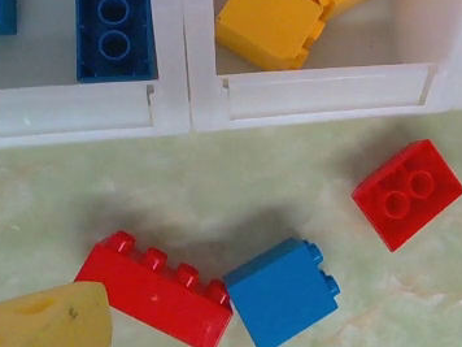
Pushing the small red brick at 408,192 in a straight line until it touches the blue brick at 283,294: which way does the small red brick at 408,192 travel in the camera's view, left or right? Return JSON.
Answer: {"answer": "left"}
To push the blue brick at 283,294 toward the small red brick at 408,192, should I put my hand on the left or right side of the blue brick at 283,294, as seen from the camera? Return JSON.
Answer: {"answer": "left"}
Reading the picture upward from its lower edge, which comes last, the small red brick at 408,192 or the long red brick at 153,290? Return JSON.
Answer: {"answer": "the small red brick"}
